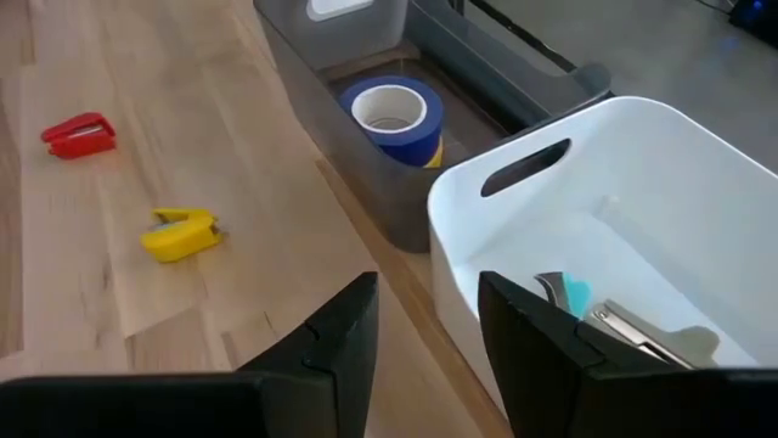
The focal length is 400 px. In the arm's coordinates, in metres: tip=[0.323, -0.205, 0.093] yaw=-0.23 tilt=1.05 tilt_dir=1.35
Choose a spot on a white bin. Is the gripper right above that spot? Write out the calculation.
White bin: at (632, 231)
Going straight down, the gripper lands at: (420, 394)
Gap right in the picture ≈ 0.126 m
Gap up in the picture ≈ 0.087 m
Picture right, in the arm's axes = (cos(yaw), sin(yaw)) = (cos(-0.23), sin(-0.23)) = (0.974, -0.228)
Picture up, in the arm's axes = (-sin(yaw), cos(yaw)) = (0.228, 0.974)
Move = gap right · picture right + gap up · picture up = 0.126 · (0.974, -0.228) + 0.087 · (0.228, 0.974) = (0.143, 0.056) m
Target = tip + move = (0.323, -0.205) + (0.143, 0.056) = (0.466, -0.149) m
Distance to move = √(0.143² + 0.056²) = 0.154 m
Lined up (within 0.02 m)? 0.154 ≥ 0.02, so no
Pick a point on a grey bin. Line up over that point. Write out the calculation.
Grey bin: at (365, 170)
Going straight down, the gripper lands at: (420, 394)
Gap right in the picture ≈ -0.029 m
Gap up in the picture ≈ 0.098 m
Picture right, in the arm's axes = (cos(yaw), sin(yaw)) = (cos(-0.23), sin(-0.23)) = (0.974, -0.228)
Picture up, in the arm's axes = (-sin(yaw), cos(yaw)) = (0.228, 0.974)
Move = gap right · picture right + gap up · picture up = -0.029 · (0.974, -0.228) + 0.098 · (0.228, 0.974) = (-0.006, 0.102) m
Target = tip + move = (0.323, -0.205) + (-0.006, 0.102) = (0.317, -0.103) m
Distance to move = √((-0.006)² + 0.102²) = 0.102 m
Lined up before the move (within 0.02 m)? 0.102 ≥ 0.02, so no
